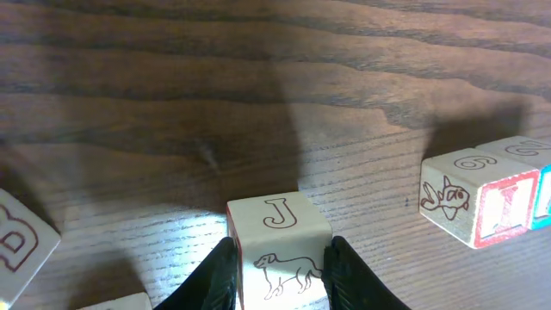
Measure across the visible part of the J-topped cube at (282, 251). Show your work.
True span ~ 2.6 cm
Endpoints: (238, 251), (323, 251)
Span in the image = 323 - 238 = 85 px
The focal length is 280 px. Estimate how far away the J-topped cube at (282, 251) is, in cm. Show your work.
Depth = focal length * true span / span in the image = 280 * 2.6 / 85 = 8.6 cm
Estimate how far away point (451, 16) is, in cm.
11.1
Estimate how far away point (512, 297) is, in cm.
18.6
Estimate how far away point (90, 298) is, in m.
0.104
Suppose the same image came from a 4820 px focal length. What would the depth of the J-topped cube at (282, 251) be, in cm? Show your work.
Depth = focal length * true span / span in the image = 4820 * 2.6 / 85 = 147.4 cm
